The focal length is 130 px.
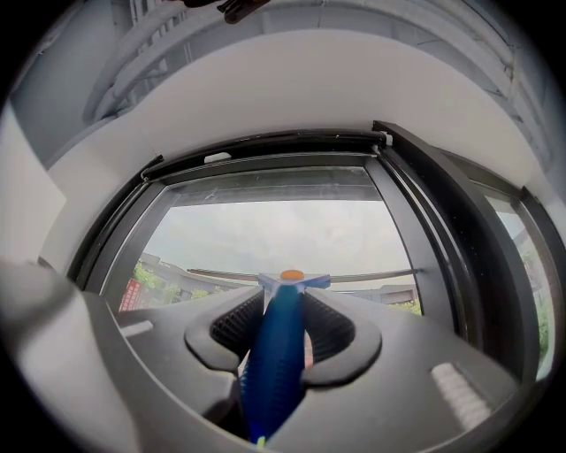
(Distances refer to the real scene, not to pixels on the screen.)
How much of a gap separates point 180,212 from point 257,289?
41.5cm

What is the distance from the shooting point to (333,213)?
10.49 inches

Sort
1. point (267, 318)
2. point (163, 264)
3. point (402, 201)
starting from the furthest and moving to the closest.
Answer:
point (163, 264)
point (402, 201)
point (267, 318)

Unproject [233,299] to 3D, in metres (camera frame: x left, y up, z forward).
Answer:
(0.032, -0.046, 0.072)

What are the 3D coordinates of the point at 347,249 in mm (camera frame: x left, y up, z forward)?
(-109, -44, 220)

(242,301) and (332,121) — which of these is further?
(332,121)

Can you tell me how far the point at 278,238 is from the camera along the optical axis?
25.7cm

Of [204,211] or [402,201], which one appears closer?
[402,201]

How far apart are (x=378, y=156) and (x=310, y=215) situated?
211mm

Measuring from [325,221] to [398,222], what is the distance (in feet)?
0.445

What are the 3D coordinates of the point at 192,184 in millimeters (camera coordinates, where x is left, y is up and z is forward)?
(350, 148, 433)

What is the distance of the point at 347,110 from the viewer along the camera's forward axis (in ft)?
0.973

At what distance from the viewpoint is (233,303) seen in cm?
6.8

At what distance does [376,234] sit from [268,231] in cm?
21.2

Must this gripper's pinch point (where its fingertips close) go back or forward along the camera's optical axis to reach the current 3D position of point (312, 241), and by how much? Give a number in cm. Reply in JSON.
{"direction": "forward", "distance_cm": 13.4}

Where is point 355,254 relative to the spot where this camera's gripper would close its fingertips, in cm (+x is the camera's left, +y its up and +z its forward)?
(-12.9, 0.0, 10.5)

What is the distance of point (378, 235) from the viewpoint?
8.71 inches

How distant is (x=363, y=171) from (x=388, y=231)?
19.1 cm

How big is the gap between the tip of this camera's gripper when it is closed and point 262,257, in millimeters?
139

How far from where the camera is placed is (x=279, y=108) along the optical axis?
12.57 inches

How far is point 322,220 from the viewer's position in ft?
0.860

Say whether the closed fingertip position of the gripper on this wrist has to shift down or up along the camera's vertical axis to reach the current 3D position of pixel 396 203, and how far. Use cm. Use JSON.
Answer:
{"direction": "up", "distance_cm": 9.1}

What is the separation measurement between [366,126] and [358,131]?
0.155 m

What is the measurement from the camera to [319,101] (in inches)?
11.46

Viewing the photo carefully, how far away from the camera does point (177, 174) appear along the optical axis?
1.119 feet

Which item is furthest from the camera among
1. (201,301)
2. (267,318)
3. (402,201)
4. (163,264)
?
(163,264)

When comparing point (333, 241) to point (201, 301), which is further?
point (333, 241)
